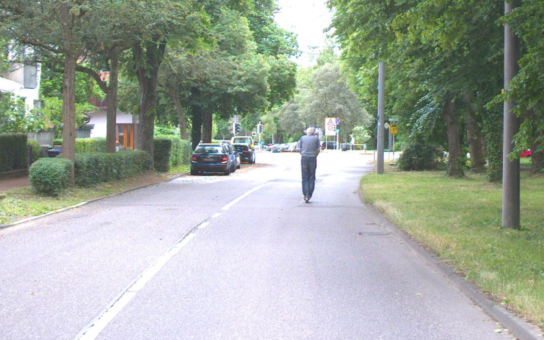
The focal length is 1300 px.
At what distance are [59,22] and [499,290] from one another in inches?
956

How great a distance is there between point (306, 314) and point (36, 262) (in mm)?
5288

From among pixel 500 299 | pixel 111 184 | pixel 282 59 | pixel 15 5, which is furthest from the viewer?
pixel 282 59

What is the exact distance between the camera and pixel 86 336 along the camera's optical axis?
33.0ft

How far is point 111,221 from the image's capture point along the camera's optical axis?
2369 cm

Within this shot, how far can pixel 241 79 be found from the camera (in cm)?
7349

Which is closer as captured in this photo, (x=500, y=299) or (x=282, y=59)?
(x=500, y=299)

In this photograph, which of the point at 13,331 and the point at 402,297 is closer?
the point at 13,331

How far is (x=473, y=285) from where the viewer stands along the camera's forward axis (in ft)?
42.5

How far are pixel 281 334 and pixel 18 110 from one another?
46023 mm

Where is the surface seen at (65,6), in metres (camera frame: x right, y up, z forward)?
(-5.17, 4.07, 32.51)

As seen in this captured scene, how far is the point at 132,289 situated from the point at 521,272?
13.2 feet

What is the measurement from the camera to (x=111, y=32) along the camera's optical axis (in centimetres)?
3479

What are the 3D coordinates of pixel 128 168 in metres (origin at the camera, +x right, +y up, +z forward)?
(-4.50, 0.05, 40.76)

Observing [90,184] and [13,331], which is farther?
[90,184]

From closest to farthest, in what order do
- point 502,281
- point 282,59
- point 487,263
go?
point 502,281, point 487,263, point 282,59

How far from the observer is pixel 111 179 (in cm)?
3860

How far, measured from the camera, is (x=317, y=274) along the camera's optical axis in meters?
14.7

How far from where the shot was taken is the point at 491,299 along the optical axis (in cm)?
1182

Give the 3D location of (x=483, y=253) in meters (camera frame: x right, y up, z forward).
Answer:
(2.54, -1.00, 15.57)

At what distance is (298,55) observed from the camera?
78.5 m

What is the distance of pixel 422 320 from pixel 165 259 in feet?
19.6

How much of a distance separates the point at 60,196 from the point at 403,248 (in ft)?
48.1
